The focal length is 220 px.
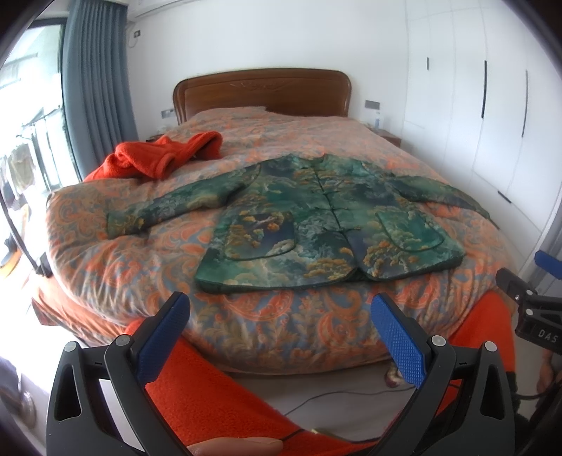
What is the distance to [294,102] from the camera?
1828 millimetres

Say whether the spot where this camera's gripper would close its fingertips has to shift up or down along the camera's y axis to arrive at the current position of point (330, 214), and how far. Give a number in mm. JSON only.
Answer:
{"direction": "up", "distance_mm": 74}

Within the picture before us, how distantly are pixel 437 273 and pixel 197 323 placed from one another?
0.453 meters

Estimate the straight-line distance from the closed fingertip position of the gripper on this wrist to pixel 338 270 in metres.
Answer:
0.221

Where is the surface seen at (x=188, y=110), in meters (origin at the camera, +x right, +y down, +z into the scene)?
(-0.924, -1.242, 1.830)

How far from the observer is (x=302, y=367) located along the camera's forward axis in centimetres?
31.4

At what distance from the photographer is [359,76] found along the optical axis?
1723 millimetres

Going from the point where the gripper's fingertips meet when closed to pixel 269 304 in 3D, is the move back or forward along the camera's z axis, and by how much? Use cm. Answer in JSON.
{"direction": "forward", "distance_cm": 19.9}

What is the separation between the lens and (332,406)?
54.8cm

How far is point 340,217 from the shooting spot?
1.521ft

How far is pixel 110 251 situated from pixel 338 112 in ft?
7.101

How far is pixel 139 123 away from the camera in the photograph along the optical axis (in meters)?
1.966

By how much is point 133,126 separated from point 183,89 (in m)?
0.806

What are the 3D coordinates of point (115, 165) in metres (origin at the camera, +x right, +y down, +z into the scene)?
(-0.660, -0.265, 0.659)

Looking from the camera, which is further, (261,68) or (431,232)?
(261,68)

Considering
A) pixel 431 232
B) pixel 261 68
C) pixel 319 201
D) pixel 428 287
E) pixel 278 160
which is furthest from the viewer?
pixel 261 68

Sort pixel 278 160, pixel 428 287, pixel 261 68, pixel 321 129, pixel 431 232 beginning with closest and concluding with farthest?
pixel 428 287
pixel 431 232
pixel 278 160
pixel 321 129
pixel 261 68

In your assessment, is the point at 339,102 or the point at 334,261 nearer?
the point at 334,261

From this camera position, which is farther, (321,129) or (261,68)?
(261,68)

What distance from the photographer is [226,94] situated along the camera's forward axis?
1.769 metres

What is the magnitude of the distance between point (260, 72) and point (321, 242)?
6.699 ft

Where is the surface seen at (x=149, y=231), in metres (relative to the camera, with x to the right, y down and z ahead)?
(-0.334, -0.001, 0.487)

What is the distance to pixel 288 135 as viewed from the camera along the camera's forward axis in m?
1.178

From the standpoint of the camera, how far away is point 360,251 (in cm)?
36.5

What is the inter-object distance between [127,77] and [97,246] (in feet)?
8.298

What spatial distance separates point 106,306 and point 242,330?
0.277 metres

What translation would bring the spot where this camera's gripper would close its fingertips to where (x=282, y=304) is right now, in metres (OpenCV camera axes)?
(0.006, 0.081, 0.198)
